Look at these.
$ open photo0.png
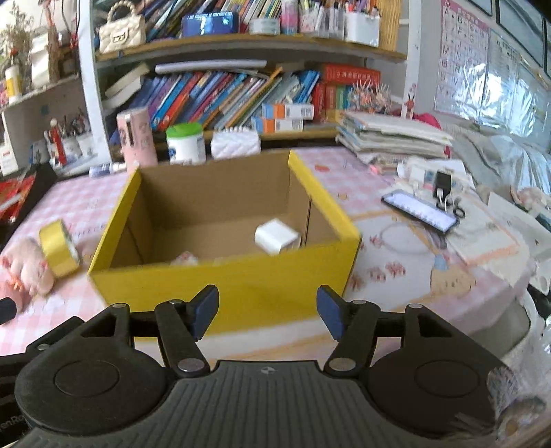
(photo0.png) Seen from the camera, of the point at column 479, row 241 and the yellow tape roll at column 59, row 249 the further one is the point at column 479, row 241.
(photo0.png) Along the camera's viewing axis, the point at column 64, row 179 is 623 millimetres out.
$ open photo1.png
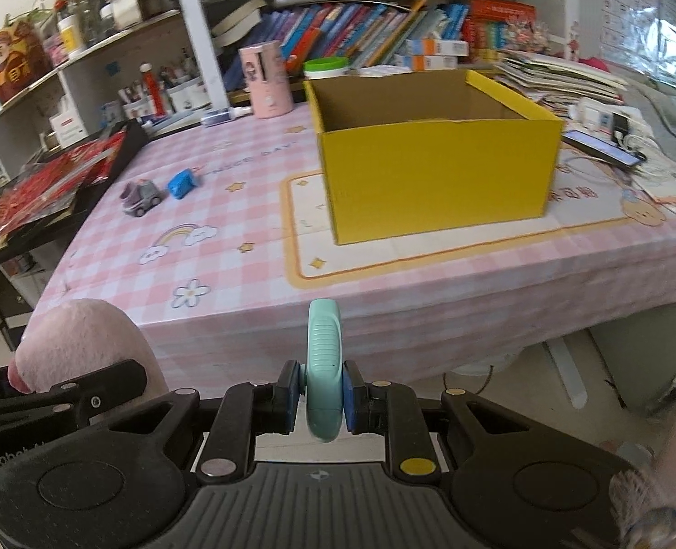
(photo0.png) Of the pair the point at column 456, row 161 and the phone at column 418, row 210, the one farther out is the point at column 456, row 161.
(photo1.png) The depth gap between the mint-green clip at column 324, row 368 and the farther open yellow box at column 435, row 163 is 151 millimetres.
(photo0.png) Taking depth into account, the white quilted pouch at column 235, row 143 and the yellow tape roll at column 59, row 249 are 460 millimetres apart.
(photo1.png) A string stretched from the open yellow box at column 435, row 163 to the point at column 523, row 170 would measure 99 millimetres.
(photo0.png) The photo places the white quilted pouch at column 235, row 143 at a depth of 607 millimetres.
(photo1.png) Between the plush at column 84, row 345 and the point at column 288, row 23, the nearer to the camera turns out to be the plush at column 84, row 345.
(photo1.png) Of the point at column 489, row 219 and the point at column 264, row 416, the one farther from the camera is the point at column 489, row 219.
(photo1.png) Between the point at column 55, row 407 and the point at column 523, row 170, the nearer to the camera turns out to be the point at column 55, row 407.
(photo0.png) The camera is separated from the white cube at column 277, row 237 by 356 millimetres.
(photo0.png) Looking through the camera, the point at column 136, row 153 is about 546 millimetres away.
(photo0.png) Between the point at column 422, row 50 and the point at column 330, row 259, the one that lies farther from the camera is the point at column 422, row 50.
